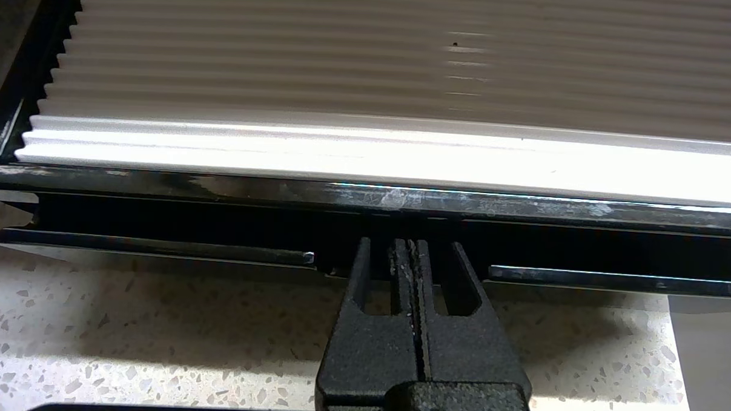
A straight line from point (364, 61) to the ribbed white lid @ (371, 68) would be 3 millimeters long.
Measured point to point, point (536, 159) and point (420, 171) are 29 millimeters apart.
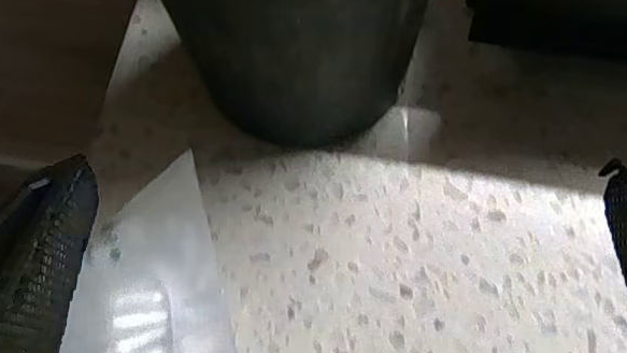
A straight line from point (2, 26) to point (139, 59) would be 160 millimeters long.
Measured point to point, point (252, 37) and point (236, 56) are 11 millimeters apart.
